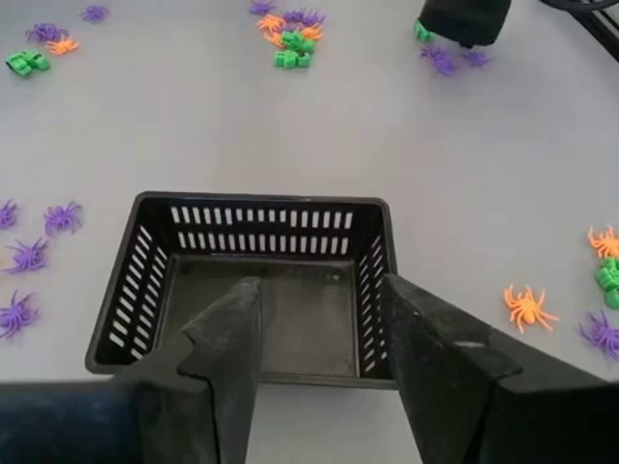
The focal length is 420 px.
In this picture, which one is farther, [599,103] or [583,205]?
[599,103]

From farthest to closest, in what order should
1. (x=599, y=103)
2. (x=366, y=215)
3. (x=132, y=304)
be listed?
1. (x=599, y=103)
2. (x=366, y=215)
3. (x=132, y=304)

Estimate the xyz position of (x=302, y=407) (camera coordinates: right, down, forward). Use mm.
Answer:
(-5, 99, 237)

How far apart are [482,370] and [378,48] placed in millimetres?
433

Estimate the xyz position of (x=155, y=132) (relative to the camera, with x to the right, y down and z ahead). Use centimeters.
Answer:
(-13.6, -8.8, 35.8)

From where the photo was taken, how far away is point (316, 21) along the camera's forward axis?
1.515 feet

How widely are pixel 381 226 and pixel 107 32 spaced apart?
1.292 feet

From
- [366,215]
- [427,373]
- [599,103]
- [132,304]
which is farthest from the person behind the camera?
[599,103]

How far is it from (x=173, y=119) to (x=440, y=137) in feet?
0.772

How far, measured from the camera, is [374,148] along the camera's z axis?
356mm

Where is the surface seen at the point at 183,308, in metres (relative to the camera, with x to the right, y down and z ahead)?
(-0.082, 0.050, 0.265)

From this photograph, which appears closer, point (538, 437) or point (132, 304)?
point (538, 437)

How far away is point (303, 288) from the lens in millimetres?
278

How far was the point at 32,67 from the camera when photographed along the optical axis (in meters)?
0.402

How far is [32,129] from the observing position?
1.163ft

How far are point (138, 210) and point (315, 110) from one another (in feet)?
0.654

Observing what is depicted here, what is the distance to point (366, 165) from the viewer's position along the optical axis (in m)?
0.345

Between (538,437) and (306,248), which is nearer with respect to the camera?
(538,437)

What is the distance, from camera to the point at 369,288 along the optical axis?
0.836ft

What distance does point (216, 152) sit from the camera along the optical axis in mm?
346

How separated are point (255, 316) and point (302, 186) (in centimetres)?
24.3

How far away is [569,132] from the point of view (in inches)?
14.76

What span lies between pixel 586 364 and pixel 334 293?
0.153m
